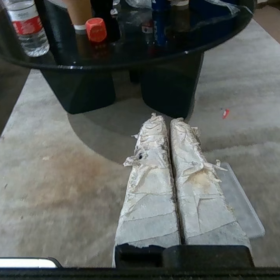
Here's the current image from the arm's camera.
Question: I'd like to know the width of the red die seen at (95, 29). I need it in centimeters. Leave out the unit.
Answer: 5

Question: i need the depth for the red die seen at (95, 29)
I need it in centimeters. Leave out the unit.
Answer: 68

